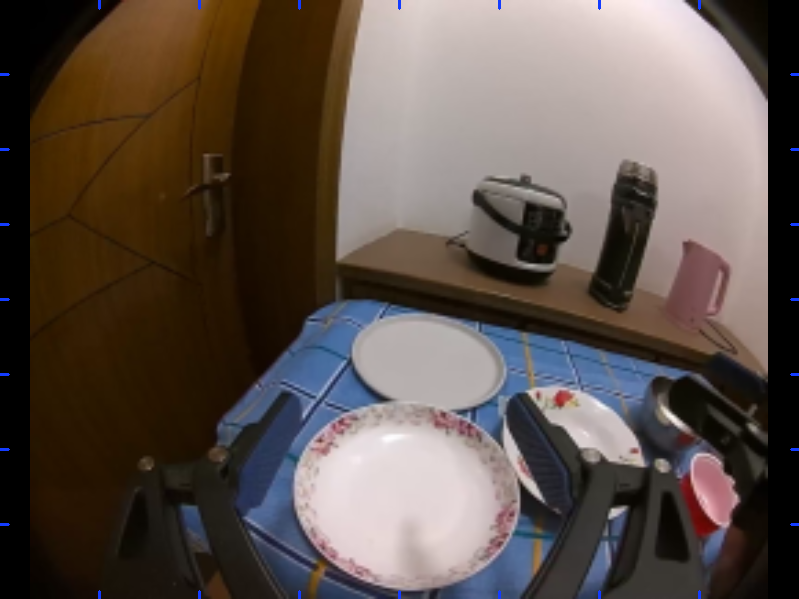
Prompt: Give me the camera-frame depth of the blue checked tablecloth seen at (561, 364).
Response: Approximately 384 mm

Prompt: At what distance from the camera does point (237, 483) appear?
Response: Approximately 57 mm

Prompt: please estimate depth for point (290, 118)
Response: Approximately 357 mm

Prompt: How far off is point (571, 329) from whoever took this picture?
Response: Approximately 470 mm

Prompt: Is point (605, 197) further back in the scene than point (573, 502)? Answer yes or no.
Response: Yes

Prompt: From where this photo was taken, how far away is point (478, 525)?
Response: Approximately 174 mm

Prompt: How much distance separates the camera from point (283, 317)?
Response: Approximately 541 mm

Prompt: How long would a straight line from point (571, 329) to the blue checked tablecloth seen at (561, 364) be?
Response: Approximately 126 mm

